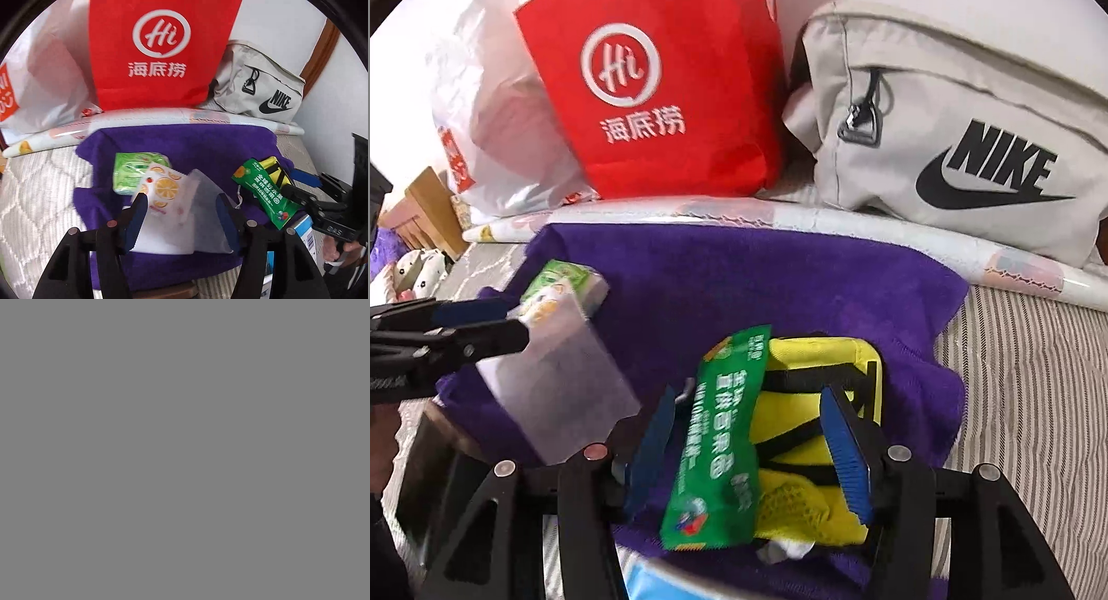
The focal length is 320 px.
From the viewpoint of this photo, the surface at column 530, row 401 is 17.2 cm away.
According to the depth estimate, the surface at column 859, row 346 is 15.4 cm from the camera.
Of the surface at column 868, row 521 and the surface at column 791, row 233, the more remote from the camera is the surface at column 791, row 233.
